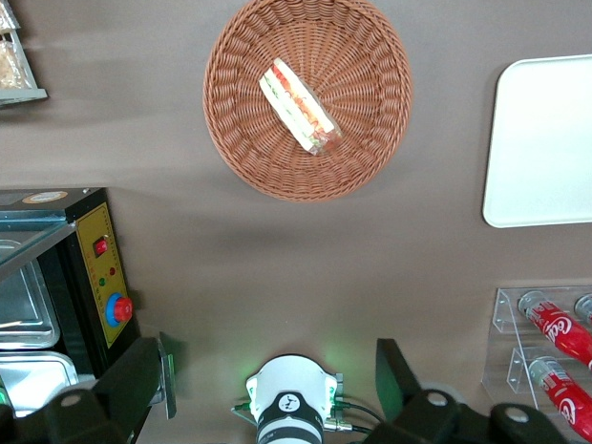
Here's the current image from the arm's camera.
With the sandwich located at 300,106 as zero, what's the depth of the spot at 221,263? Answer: 19.7 cm
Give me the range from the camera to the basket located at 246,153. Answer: 58.0 cm
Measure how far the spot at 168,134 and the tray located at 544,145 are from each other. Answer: 60.2 cm
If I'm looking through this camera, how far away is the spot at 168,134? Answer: 59.7 cm
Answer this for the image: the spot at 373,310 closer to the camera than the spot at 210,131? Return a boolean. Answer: False
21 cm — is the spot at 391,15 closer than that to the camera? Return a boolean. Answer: False
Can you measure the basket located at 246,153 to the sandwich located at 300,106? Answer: 13.5 cm
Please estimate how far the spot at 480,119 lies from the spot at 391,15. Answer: 20.9 cm
